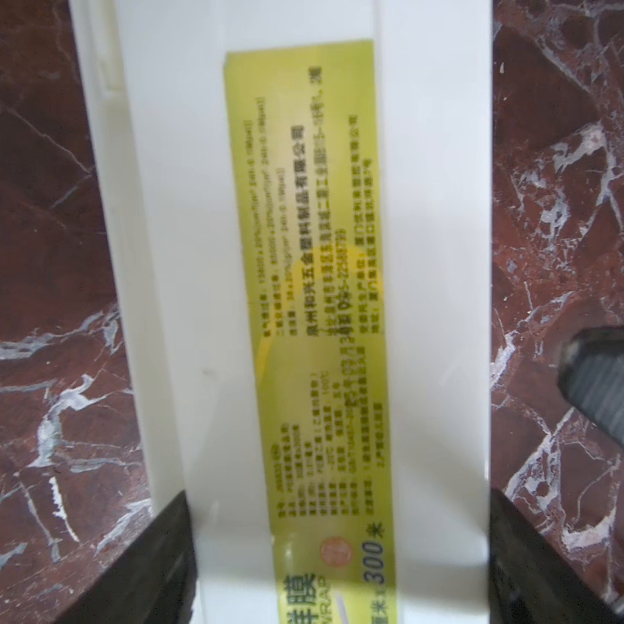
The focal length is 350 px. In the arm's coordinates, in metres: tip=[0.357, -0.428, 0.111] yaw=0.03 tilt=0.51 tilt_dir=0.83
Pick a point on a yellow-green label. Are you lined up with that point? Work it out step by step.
Yellow-green label: at (300, 94)
Where the gripper would land: (341, 507)
Gap right in the image: about -0.014 m
Gap up in the image: about 0.092 m
Image right, in the arm's axes = (cos(yaw), sin(yaw)) = (cos(0.03), sin(0.03)) = (1.000, 0.030)
Image up, in the arm's axes = (-sin(yaw), cos(yaw)) = (-0.030, 1.000)
Move = gap right * image right + gap up * image up = -0.014 * (1.000, 0.030) + 0.092 * (-0.030, 1.000) = (-0.017, 0.092) m
New position = tip + move = (0.357, -0.428) + (-0.017, 0.092) = (0.340, -0.336) m
Length of the move = sqrt((-0.017)^2 + 0.092^2) = 0.094 m
Lined up (within 0.02 m)? 0.094 >= 0.02, so no
